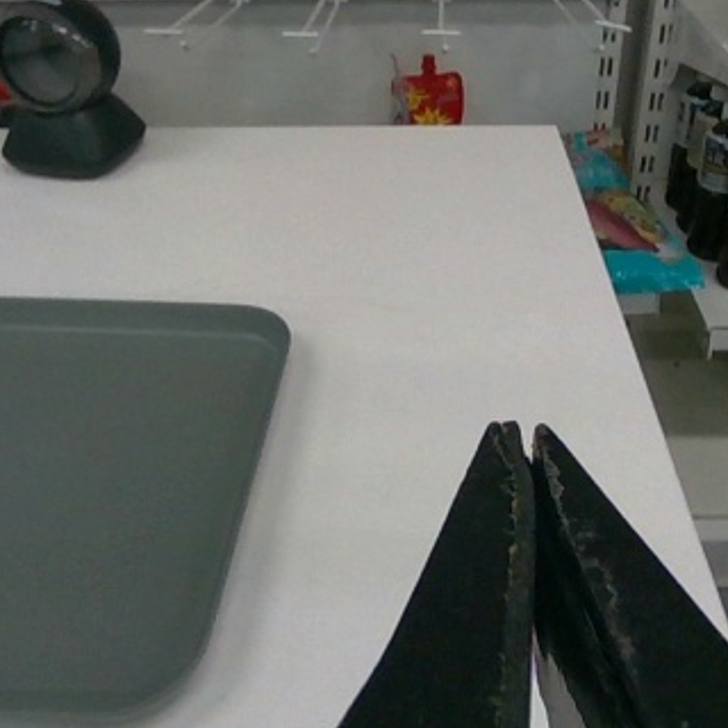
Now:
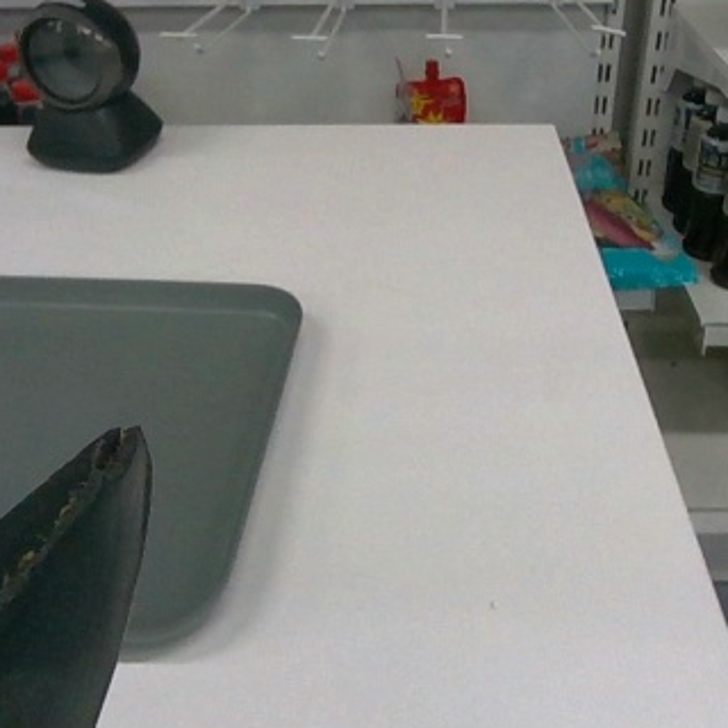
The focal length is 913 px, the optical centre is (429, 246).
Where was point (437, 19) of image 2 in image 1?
[434, 12]
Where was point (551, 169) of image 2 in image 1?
[556, 175]
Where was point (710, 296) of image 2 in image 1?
[717, 299]
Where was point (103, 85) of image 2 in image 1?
[81, 87]
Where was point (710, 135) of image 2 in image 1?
[716, 132]
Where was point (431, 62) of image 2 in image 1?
[427, 57]
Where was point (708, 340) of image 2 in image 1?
[714, 344]
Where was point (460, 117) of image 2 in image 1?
[458, 113]
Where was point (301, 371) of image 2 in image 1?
[289, 401]
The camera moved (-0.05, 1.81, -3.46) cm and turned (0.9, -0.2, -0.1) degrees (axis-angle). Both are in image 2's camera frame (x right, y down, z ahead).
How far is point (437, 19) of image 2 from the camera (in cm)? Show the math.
Match in image 1: (434, 12)
Lens distortion: small
Without the rotation = (434, 12) rotated by (-0.9, 0.2, 0.1) degrees = (438, 27)
Shift in y = 27 - 19 = 8 px, too small to triangulate
Depth: about 120.8 cm
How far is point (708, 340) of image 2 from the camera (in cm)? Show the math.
Match in image 1: (714, 344)
Lens distortion: small
Without the rotation = (714, 344) rotated by (-0.9, 0.2, 0.1) degrees = (718, 359)
Shift in y = 359 - 340 = 19 px
Pixels from centre = 359 - 246 = 113 px
Depth = (focal length * move down - pixels from centre * move ahead) / shift = (913 * 1.81 - 113 * (-3.46)) / 19 = (1652.53 - (-390.98)) / 19 = 2043.51 / 19 = 107.6 cm
